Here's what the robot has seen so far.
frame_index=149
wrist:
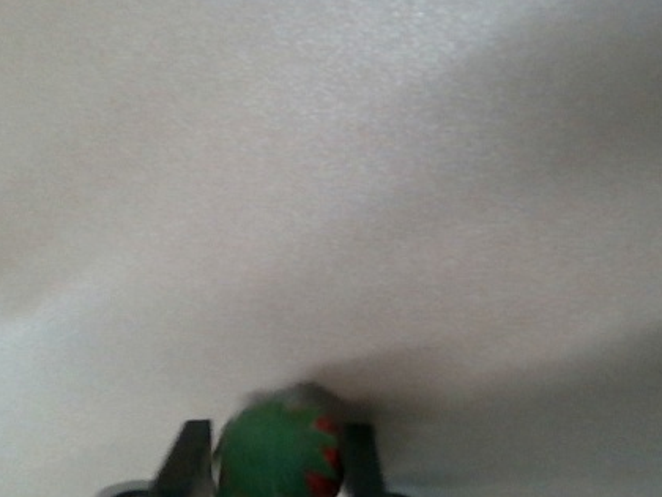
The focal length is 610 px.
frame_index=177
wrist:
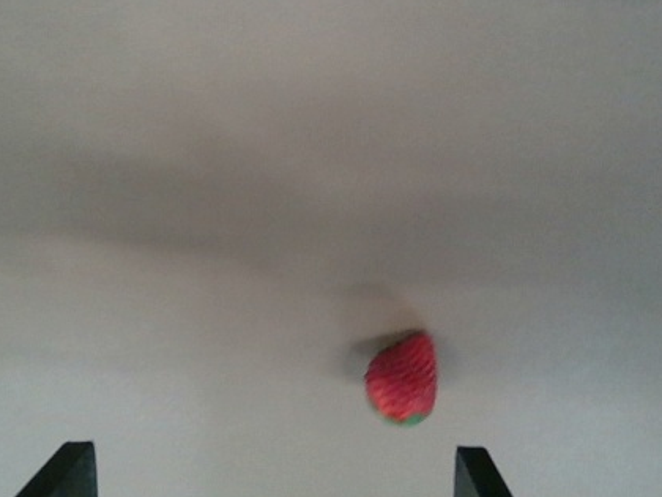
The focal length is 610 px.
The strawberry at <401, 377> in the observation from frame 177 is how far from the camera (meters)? 0.252 meters
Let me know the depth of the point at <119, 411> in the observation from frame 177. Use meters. 0.296 meters
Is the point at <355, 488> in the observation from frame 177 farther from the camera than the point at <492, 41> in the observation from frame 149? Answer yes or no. yes
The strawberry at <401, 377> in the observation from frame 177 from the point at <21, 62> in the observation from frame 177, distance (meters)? 0.180 meters
